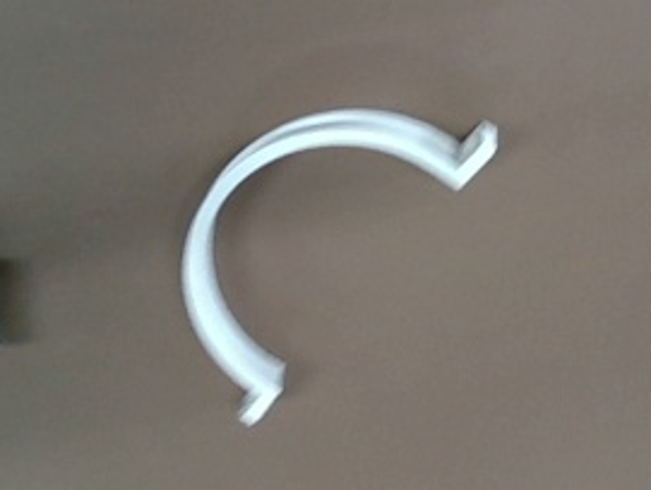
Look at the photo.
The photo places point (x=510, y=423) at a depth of 519 mm.
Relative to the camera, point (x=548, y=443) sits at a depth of 524 mm.
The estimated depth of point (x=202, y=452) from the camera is 539 mm.
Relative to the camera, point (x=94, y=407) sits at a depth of 530 mm.
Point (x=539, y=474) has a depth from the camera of 534 mm.
